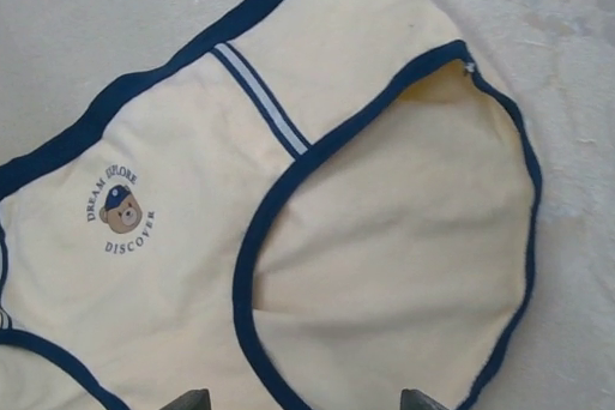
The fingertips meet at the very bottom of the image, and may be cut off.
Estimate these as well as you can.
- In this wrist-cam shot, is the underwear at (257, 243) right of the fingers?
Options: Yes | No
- No
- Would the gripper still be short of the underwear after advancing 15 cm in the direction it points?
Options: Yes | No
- No
